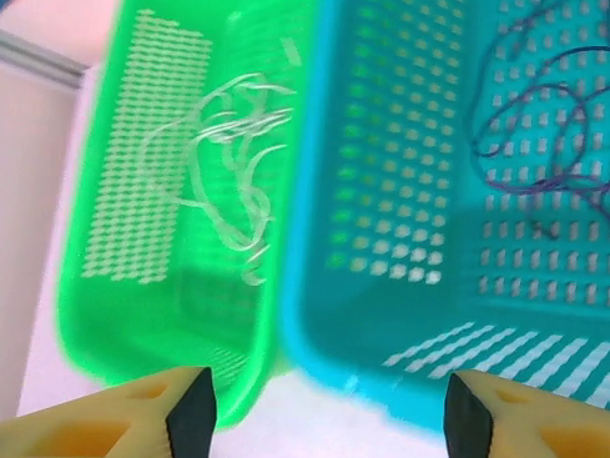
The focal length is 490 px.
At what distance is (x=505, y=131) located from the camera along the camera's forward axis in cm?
27.0

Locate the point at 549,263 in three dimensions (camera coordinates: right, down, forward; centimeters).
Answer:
(12.3, 1.8, 24.2)

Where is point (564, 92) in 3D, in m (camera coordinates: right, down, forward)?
(0.138, -0.072, 0.252)

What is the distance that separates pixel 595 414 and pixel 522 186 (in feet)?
0.68

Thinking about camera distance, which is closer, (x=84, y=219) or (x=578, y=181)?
(x=578, y=181)

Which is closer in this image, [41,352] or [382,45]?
[382,45]

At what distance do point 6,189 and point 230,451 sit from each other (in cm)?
56.0

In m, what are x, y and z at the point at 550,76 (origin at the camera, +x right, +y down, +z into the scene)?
(0.134, -0.083, 0.258)

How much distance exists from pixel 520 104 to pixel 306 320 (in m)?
0.17

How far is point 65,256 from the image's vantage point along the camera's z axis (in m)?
0.41

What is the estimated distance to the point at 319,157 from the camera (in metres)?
0.23

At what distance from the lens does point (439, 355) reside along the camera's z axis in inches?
7.98

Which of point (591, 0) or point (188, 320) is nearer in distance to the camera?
point (591, 0)

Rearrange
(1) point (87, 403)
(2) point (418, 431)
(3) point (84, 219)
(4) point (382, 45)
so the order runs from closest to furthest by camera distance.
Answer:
(1) point (87, 403) → (2) point (418, 431) → (4) point (382, 45) → (3) point (84, 219)

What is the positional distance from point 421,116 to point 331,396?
18.8 centimetres

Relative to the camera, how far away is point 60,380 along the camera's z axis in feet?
1.99

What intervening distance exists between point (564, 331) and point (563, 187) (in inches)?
2.85

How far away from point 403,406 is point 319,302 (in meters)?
0.07

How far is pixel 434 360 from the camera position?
19.8cm

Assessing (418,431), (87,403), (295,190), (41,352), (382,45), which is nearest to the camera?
(87,403)

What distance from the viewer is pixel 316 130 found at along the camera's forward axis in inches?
9.08

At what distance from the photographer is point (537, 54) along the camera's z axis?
265 mm

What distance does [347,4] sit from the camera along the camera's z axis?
9.54 inches
